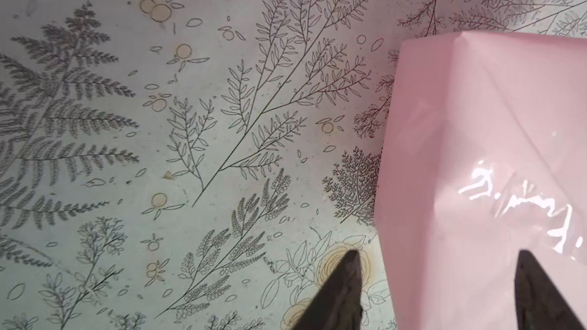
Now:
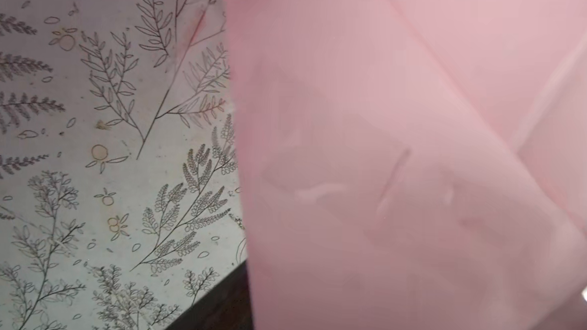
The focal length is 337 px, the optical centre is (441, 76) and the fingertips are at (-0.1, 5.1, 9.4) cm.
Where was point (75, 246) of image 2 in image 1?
[105, 294]
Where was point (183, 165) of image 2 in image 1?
[233, 212]
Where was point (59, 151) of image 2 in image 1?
[120, 198]
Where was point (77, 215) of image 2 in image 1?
[118, 260]
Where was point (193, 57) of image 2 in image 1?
[263, 122]
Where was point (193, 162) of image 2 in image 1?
[243, 210]
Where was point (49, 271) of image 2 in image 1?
[69, 321]
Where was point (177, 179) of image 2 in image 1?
[224, 225]
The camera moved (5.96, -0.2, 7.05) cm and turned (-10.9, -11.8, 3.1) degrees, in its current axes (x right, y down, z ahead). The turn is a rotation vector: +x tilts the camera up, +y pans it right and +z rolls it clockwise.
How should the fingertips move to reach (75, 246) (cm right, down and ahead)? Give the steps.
Same point in image 1: (105, 294)
Lens distortion: small
Without the rotation = (105, 294) rotated by (10.9, 11.8, -3.1) degrees = (250, 200)
Disparity in x = 250 − 75 = 175 px
Pixels from centre = 250 − 441 = -191 px
Depth = (focal length × move right − pixels from centre × move ahead) ÷ disparity = (337 × 5.96 − (-191) × 7.05) ÷ 175 = (2008.52 − (-1346.55)) ÷ 175 = 3355.07 ÷ 175 = 19.2 cm
Right of the camera ≈ -20.9 cm
Down from the camera ≈ 9.1 cm
Offset = (right, down, depth) − fingertips = (-20.9, 9.1, 19.2) − (-0.1, 5.1, 9.4) = (-20.8, 4.0, 9.8) cm
If I closed now, would that point be between the fingertips? no
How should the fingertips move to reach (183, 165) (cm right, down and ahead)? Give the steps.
Same point in image 1: (233, 212)
Lens distortion: small
Without the rotation = (233, 212) rotated by (10.9, 11.8, -3.1) degrees = (332, 141)
Disparity in x = 332 − 183 = 149 px
Pixels from centre = 332 − 441 = -109 px
Depth = (focal length × move right − pixels from centre × move ahead) ÷ disparity = (337 × 5.96 − (-109) × 7.05) ÷ 149 = (2008.52 − (-768.45)) ÷ 149 = 2776.97 ÷ 149 = 18.6 cm
Right of the camera ≈ -14.2 cm
Down from the camera ≈ 4.6 cm
Offset = (right, down, depth) − fingertips = (-14.2, 4.6, 18.6) − (-0.1, 5.1, 9.4) = (-14.1, -0.5, 9.2) cm
If I closed now, would that point be between the fingertips? no
